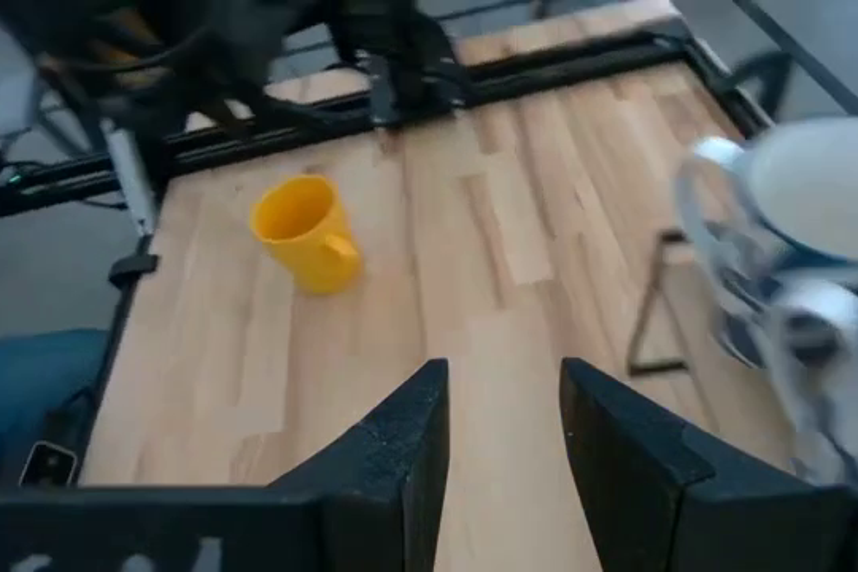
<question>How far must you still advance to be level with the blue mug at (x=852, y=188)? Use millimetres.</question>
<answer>109</answer>
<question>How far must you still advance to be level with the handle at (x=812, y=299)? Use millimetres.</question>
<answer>76</answer>
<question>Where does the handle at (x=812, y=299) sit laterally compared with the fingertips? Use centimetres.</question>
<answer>right 12</answer>
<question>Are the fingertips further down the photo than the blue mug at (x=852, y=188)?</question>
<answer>yes</answer>
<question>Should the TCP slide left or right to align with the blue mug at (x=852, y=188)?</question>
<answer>right</answer>
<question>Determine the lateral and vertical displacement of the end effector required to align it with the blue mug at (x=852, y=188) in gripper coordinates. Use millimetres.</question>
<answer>right 146; up 22</answer>
